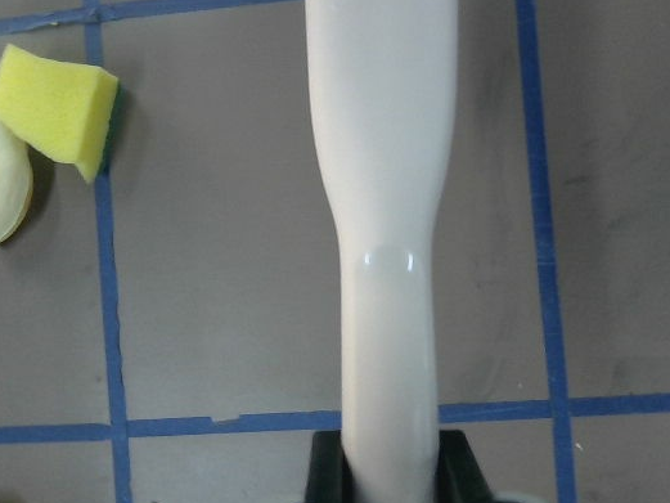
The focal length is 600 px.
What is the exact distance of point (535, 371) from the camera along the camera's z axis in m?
0.316

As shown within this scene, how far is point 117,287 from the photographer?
341 millimetres

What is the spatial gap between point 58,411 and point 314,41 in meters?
0.284

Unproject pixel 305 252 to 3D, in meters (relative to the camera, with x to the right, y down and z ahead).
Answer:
(-0.016, 0.001, 0.329)

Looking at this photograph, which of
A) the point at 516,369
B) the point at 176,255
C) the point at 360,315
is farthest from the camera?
the point at 176,255

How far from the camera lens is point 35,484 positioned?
1.135ft

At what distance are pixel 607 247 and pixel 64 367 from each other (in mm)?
308

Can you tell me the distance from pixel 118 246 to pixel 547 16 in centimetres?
26.6

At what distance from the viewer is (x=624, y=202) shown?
0.311 meters

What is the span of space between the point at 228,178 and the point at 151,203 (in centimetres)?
4.7

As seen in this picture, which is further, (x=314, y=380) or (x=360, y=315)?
(x=314, y=380)

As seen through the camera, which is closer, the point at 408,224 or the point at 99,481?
the point at 408,224

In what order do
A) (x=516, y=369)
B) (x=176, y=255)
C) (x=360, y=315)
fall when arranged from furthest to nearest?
1. (x=176, y=255)
2. (x=516, y=369)
3. (x=360, y=315)

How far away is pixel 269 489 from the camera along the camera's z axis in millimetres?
331

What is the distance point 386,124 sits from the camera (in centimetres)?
14.9

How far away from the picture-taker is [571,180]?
314 millimetres

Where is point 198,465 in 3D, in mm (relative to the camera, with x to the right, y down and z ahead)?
(-76, 120, 335)

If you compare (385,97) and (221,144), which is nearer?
(385,97)

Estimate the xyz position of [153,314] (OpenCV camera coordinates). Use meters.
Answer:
(-0.102, 0.036, 0.339)

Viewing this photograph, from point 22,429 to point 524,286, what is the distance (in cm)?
29.6

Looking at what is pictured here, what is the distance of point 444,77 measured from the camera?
0.155 metres

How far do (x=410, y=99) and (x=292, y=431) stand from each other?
0.230 meters

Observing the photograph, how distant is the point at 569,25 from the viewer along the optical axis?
1.030ft
